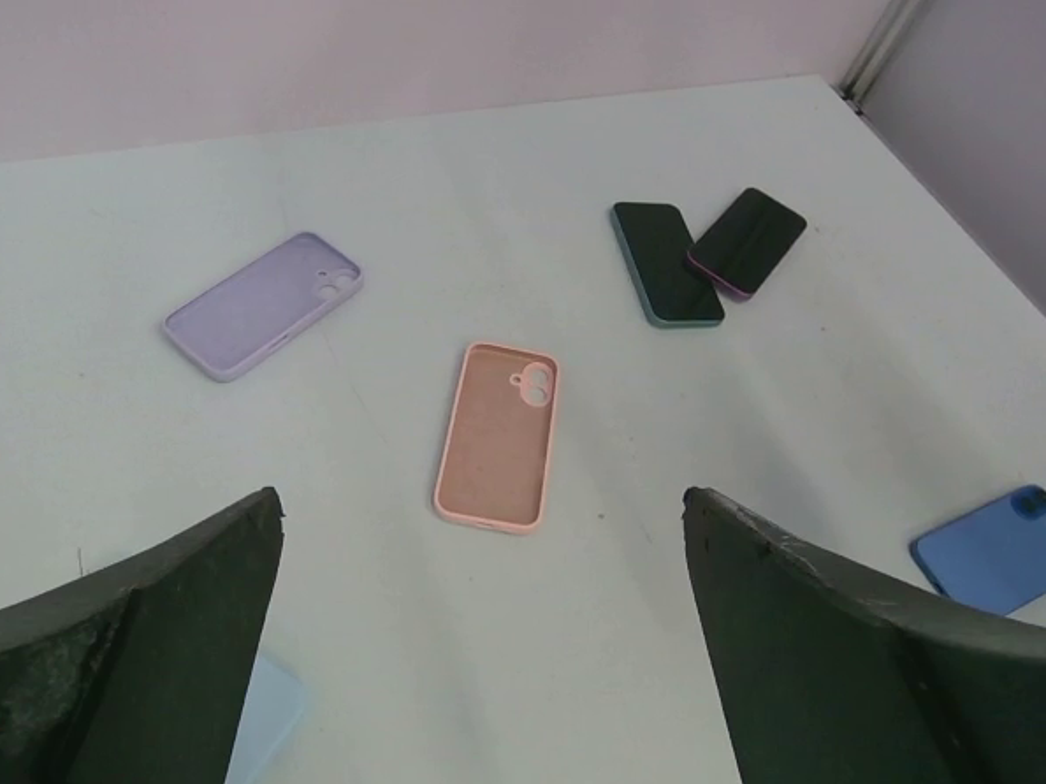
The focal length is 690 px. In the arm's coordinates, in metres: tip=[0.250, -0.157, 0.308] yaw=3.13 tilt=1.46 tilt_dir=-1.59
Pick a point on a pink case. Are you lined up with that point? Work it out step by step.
Pink case: pixel (500, 438)
Going straight down, the gripper lands at: (418, 737)
Error right in the image ≈ 0.049 m
Error up in the image ≈ 0.203 m
Image right, in the arm's axes = (cos(yaw), sin(yaw)) = (cos(3.13), sin(3.13)) = (-1.000, 0.012)
Image up, in the arm's axes = (-sin(yaw), cos(yaw)) = (-0.012, -1.000)
Move = error right · image right + error up · image up = 0.049 · (-1.000, 0.012) + 0.203 · (-0.012, -1.000) = (-0.051, -0.202) m
New position = tip + move = (0.250, -0.157) + (-0.051, -0.202) = (0.199, -0.359) m
Distance to move = √((-0.051)² + (-0.202)²) = 0.208 m
Lined up (within 0.02 m)? 0.208 ≥ 0.02, so no
